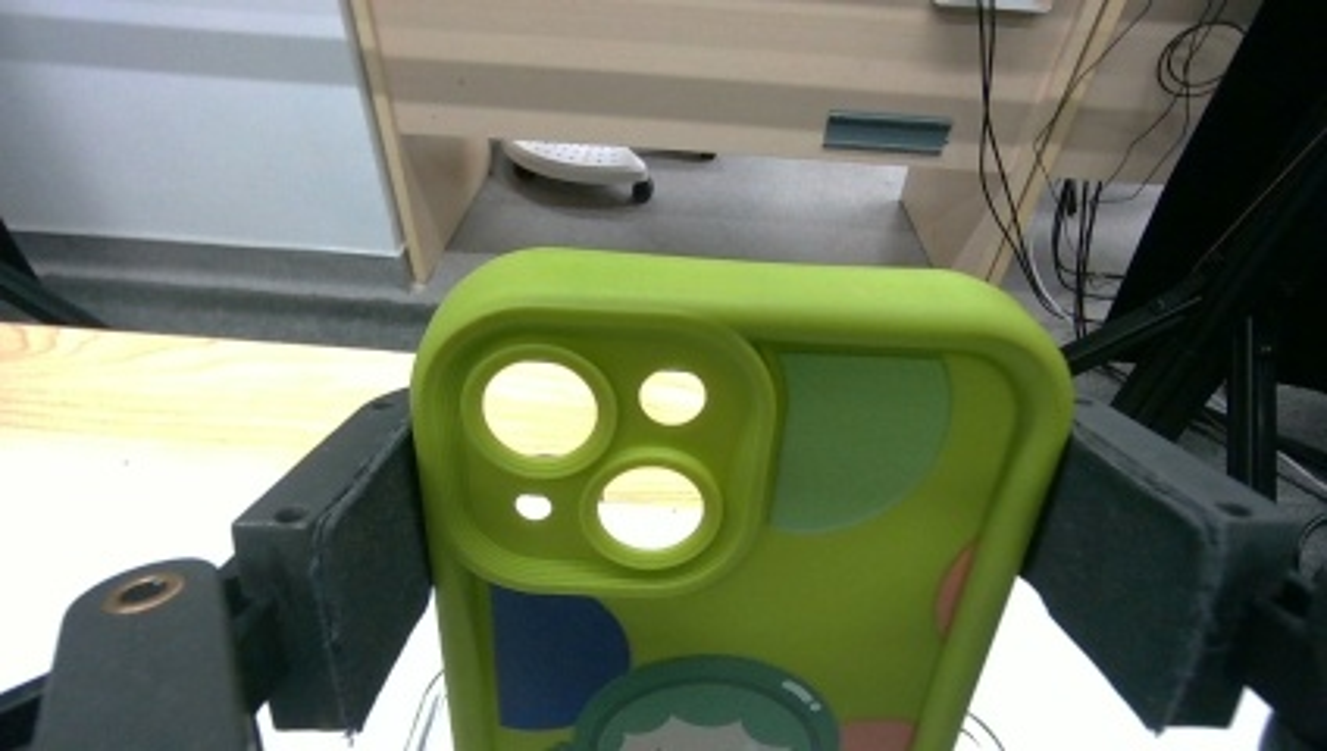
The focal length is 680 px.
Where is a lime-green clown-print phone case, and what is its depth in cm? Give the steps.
Position in the image: (740, 445)
Edges: (427, 500), (1040, 500)
Apparent size = 1040 - 427 = 613 px
Real size ≈ 7.2 cm
Depth = focal length * real size / apparent size = 680 * 7.2 / 613 = 8.0 cm
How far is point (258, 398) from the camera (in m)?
0.302
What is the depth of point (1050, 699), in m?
0.194
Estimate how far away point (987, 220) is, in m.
1.345
